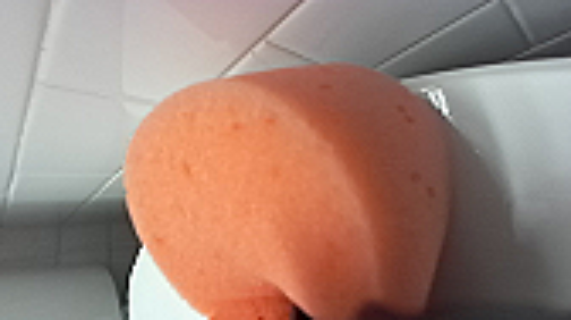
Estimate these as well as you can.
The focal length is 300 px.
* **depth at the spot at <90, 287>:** 42.5 cm
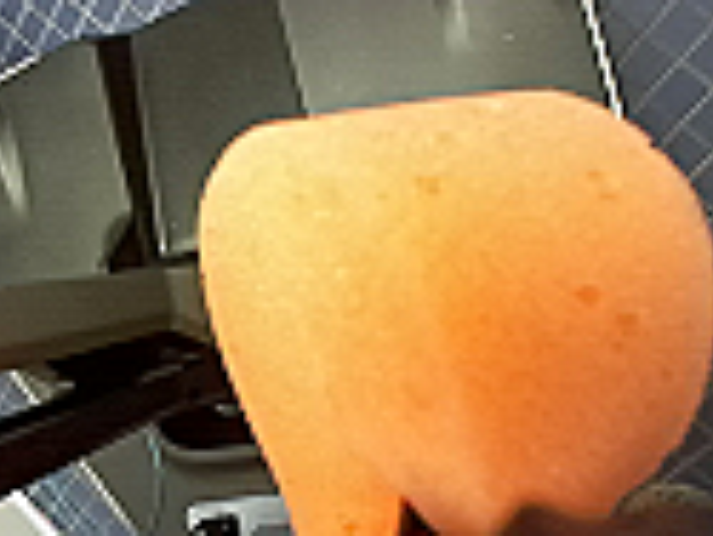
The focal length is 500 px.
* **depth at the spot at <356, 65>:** 40.5 cm
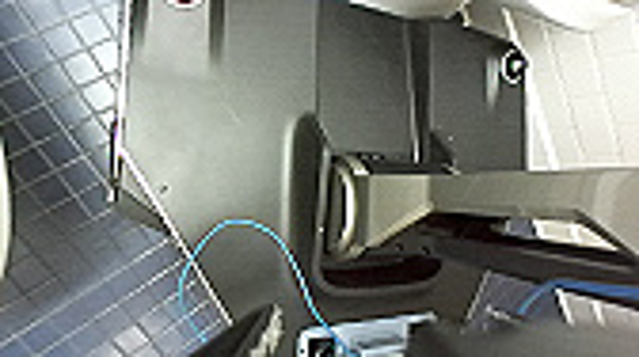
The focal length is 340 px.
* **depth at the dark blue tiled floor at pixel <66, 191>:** 58.9 cm
